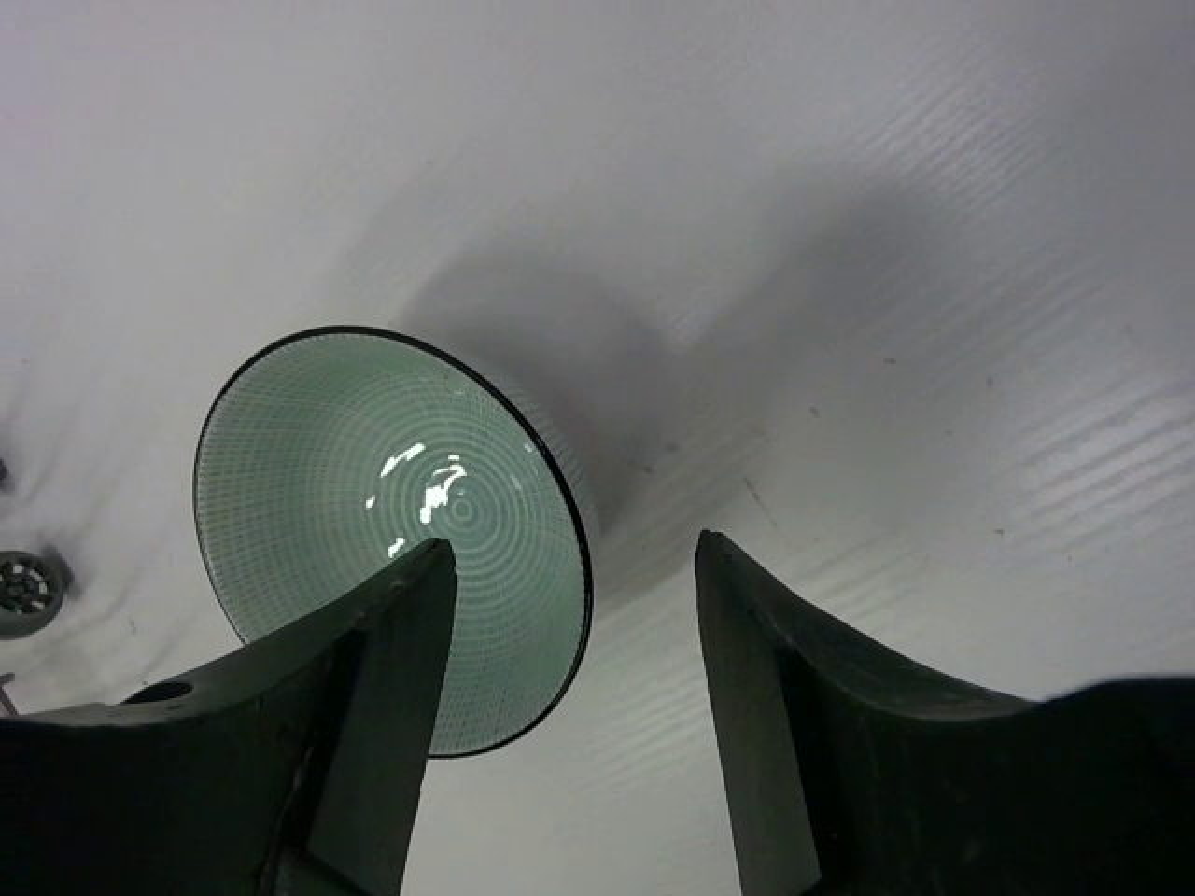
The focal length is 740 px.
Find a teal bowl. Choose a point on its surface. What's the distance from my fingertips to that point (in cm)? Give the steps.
Where the fingertips would meet: pixel (575, 549), depth ~ 14.9 cm
Teal bowl: pixel (355, 443), depth ~ 20.7 cm
Ahead = object depth - fingertip depth = 20.7 - 14.9 = 5.8 cm
Right of the fingertips ~ -6.4 cm
Down from the fingertips ~ -2.2 cm
Total distance = sqrt(ahead**2 + right**2 + down**2) = sqrt(5.8**2 + (-6.4)**2 + (-2.2)**2) = 8.9 cm
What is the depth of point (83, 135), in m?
0.24
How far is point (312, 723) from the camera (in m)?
0.08
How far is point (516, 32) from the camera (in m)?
0.19
